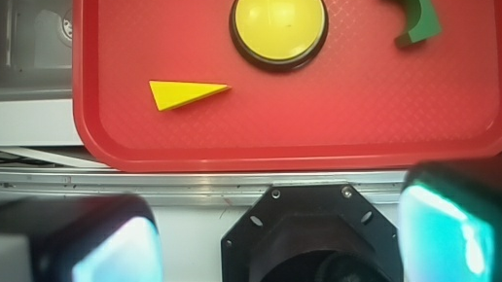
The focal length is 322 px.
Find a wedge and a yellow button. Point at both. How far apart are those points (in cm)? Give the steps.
Wedge: at (186, 94), depth ≈ 26.4 cm
Yellow button: at (279, 18), depth ≈ 25.9 cm
Offset across the image ≈ 9.8 cm
Depth offset = 26.4 - 25.9 = 0.5 cm
Distance = sqrt(offset across the image^2 + depth offset^2) = sqrt(9.8^2 + 0.5^2) = 9.8 cm
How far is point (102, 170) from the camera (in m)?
0.286
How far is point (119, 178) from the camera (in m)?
0.276
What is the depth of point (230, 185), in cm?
28.1
